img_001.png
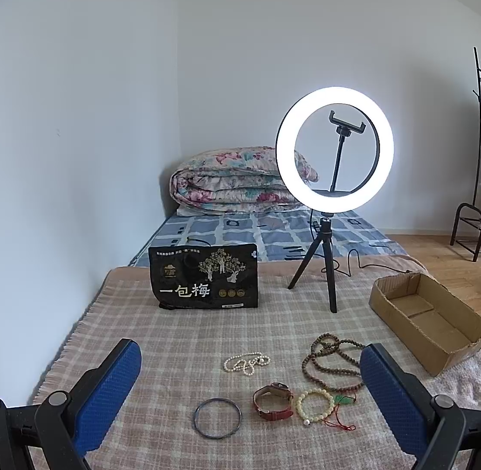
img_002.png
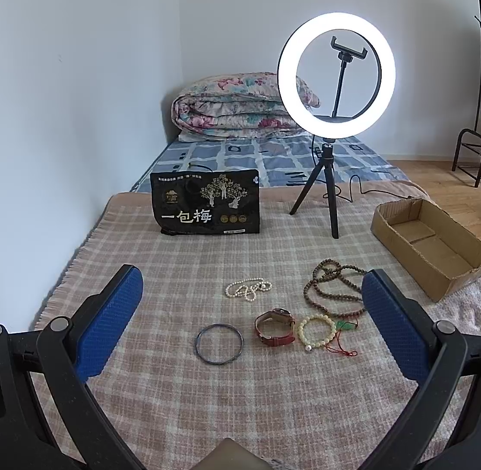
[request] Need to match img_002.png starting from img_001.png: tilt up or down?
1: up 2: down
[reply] 2
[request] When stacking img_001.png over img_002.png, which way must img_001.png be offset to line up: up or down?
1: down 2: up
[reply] 2
